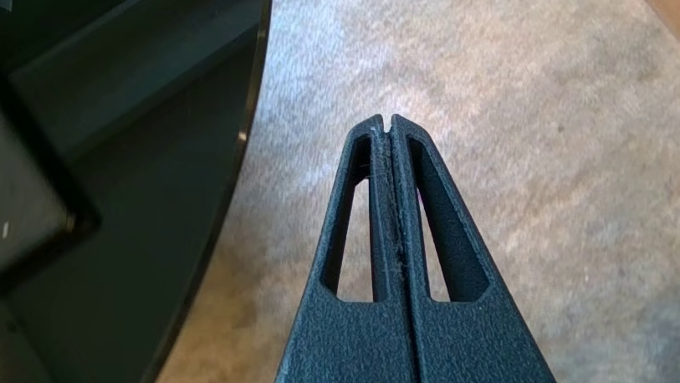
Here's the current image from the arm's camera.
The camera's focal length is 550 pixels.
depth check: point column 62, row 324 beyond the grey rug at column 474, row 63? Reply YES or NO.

NO

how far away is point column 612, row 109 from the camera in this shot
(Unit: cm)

~71.8 cm

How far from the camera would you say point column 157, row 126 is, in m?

~0.258 m

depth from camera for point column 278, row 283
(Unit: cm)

~67.8 cm

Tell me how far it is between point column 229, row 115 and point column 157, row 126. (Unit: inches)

~1.4 in

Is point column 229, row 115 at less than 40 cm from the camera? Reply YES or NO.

YES

